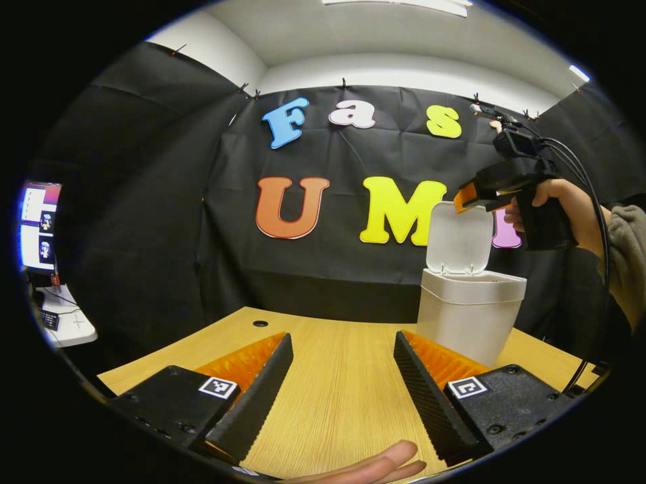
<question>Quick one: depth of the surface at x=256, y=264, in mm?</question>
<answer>Roughly 770mm from the viewpoint.</answer>
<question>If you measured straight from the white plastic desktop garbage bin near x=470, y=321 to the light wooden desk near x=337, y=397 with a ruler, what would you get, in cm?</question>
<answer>Approximately 27.8cm.</answer>
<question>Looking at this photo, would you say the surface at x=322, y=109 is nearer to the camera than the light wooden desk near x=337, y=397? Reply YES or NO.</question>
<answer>NO</answer>
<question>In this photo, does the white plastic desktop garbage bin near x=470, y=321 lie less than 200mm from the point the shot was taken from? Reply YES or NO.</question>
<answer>NO</answer>
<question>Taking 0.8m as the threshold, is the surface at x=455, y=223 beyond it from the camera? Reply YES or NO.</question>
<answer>NO</answer>
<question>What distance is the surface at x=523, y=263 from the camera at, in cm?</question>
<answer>I'd estimate 59.9cm.</answer>
